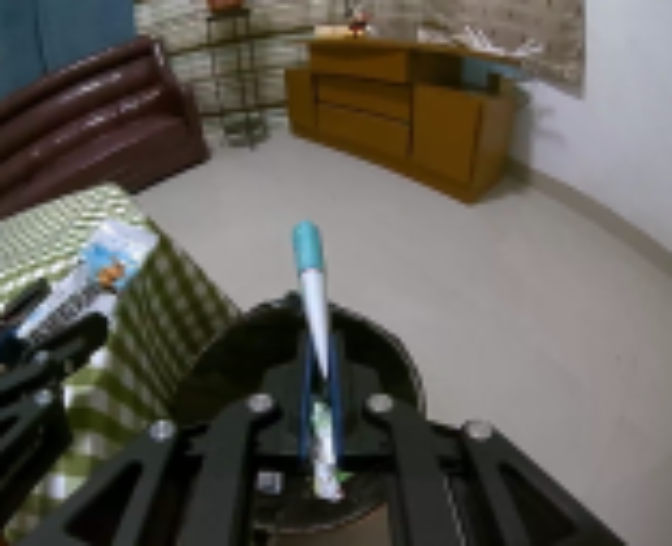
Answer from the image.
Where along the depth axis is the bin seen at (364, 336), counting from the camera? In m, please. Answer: About 0.28 m.
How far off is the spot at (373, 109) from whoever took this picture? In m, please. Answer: I'd estimate 1.32 m.
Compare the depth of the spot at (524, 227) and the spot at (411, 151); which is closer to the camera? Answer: The closer one is the spot at (524, 227).
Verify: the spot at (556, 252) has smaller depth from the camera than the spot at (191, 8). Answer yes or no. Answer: yes
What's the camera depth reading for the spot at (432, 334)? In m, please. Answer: I'd say 0.81 m.
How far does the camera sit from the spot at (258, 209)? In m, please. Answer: It's roughly 1.29 m from the lens.
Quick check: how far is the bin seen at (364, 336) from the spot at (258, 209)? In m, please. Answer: Looks like 1.11 m.
